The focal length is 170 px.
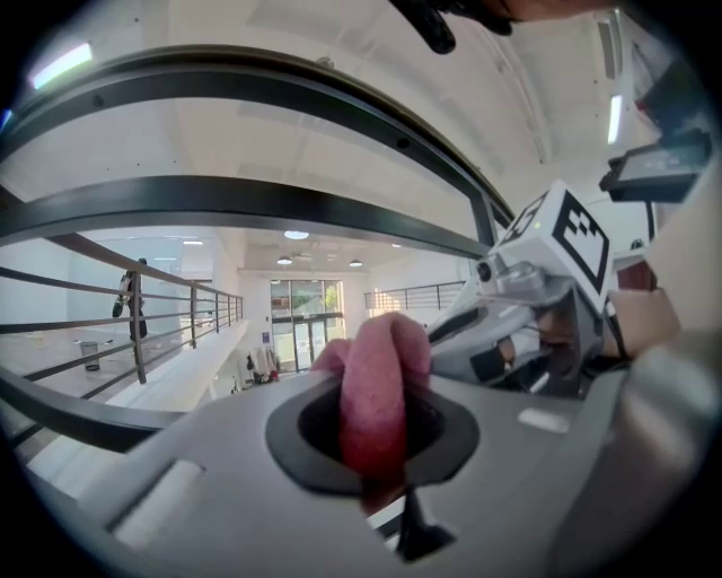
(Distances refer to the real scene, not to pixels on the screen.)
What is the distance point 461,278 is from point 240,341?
319.69 inches

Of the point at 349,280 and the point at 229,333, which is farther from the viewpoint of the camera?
the point at 349,280

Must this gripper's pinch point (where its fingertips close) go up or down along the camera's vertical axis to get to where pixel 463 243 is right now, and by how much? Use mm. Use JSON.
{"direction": "up", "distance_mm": 122}

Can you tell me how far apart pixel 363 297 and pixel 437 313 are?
3943 mm

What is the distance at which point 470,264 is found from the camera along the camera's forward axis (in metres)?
4.99

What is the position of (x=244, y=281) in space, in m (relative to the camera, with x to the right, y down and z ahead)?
(-4.738, -0.010, 5.938)

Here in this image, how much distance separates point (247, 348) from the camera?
18.477 ft

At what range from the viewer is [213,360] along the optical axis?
1746 millimetres

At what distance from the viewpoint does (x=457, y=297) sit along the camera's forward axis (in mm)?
3072

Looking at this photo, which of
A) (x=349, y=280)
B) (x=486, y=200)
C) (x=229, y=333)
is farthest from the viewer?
(x=349, y=280)

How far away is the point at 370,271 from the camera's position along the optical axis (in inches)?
329.29

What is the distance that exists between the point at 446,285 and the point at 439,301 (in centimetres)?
60.6

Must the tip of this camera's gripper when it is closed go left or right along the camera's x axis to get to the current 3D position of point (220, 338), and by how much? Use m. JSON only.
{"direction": "left", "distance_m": 2.594}

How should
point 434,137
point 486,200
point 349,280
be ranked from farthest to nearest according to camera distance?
point 349,280 → point 486,200 → point 434,137

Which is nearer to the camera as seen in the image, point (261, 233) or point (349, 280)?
point (261, 233)

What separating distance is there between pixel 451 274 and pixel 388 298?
2882mm

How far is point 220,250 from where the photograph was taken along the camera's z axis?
3489 mm

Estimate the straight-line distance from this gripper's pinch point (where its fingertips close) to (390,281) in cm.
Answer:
711.9

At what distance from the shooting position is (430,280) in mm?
5593

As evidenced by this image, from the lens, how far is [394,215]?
199mm

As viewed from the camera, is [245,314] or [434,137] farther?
[245,314]

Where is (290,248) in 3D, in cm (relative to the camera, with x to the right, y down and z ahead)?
(-312.2, -141.6, 685.9)

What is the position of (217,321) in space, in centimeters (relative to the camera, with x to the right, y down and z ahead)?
(-279.3, 75.1, 260.8)

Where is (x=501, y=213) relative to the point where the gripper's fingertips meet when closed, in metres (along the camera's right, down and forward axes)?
(0.453, -0.281, 0.343)

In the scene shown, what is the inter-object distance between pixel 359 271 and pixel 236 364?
6.59 m

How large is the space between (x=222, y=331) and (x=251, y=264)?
3868 mm

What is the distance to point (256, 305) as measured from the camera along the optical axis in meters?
6.12
